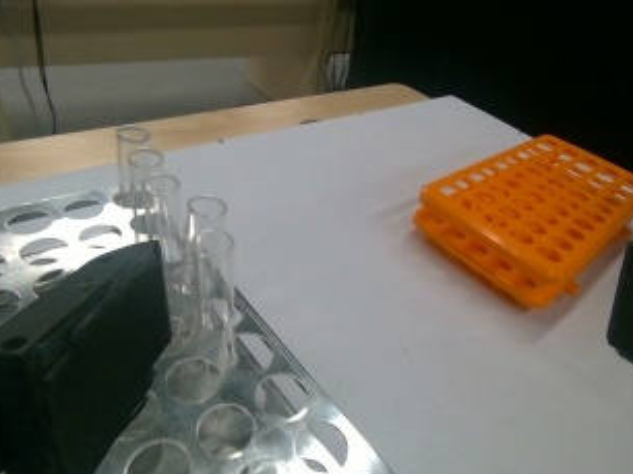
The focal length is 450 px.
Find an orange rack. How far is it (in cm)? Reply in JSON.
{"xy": [532, 210], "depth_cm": 36.3}
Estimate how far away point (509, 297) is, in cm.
34.8
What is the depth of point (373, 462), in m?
0.153
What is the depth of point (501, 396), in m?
0.275
